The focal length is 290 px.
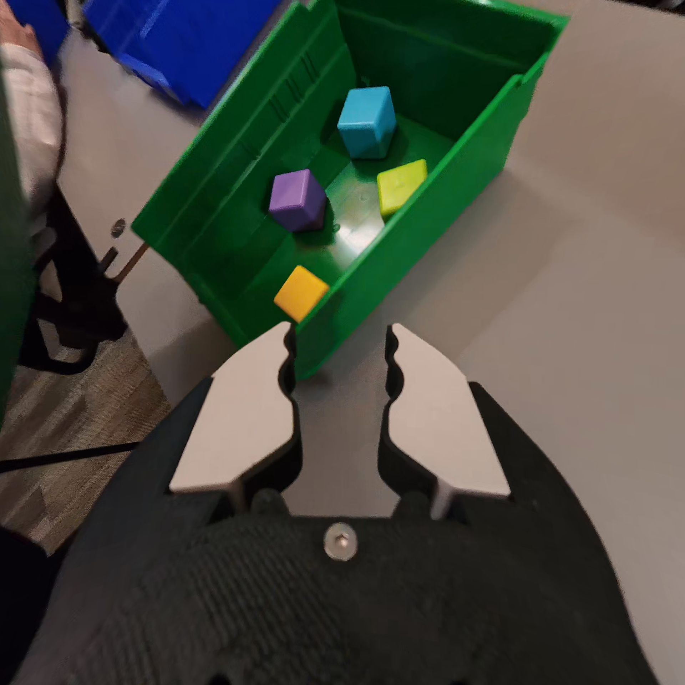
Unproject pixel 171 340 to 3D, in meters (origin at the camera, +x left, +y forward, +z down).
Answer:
(0.219, 0.368, -0.003)

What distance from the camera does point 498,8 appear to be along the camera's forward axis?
6.64 inches

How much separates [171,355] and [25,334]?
26.42 inches

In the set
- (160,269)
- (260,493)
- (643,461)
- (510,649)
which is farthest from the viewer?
(160,269)

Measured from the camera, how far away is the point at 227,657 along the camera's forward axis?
0.126 ft

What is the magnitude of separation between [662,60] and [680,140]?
73 millimetres

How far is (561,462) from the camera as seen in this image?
0.668ft

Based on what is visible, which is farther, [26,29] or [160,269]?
[26,29]

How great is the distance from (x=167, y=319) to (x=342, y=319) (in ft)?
0.91

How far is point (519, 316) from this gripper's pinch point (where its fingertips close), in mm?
166

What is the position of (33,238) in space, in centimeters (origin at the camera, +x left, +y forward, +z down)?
(60.8, 56.5, -20.5)

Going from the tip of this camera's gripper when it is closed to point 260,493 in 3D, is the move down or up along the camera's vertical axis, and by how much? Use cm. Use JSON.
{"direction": "down", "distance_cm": 3.9}

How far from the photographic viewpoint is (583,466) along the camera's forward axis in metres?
0.20

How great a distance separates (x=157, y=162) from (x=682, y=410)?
66.9 cm

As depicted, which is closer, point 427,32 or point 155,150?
point 427,32

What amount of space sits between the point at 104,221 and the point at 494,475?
0.65 m

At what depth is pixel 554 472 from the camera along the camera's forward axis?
6.7 centimetres

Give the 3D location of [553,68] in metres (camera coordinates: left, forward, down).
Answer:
(-0.187, 0.254, -0.242)

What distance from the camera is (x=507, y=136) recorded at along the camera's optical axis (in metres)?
0.21

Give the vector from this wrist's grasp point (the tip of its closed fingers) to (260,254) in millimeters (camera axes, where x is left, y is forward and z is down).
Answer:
(94, 187, -95)

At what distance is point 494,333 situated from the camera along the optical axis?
0.23 meters

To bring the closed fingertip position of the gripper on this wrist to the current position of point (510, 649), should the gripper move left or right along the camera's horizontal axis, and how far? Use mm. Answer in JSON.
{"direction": "right", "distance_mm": 23}

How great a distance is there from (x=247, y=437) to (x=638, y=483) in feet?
0.83

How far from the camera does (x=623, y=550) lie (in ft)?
0.60

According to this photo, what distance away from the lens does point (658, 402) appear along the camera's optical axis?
0.625 feet

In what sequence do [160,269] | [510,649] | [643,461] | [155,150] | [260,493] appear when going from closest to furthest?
[510,649] < [260,493] < [643,461] < [160,269] < [155,150]

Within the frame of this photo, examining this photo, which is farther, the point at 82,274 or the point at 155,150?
the point at 82,274
